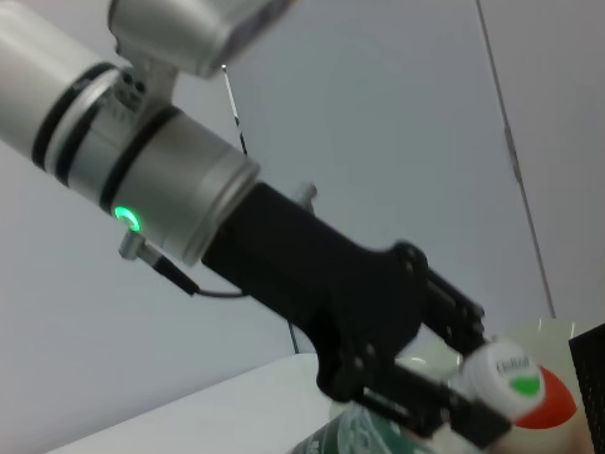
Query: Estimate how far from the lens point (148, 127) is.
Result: 31.7 centimetres.
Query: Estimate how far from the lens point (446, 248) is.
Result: 73.3 centimetres.
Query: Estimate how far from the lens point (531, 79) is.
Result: 61.3 centimetres.
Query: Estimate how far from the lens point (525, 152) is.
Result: 63.5 centimetres.
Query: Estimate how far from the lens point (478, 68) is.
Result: 65.1 centimetres.
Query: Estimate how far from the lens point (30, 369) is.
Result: 82.1 centimetres.
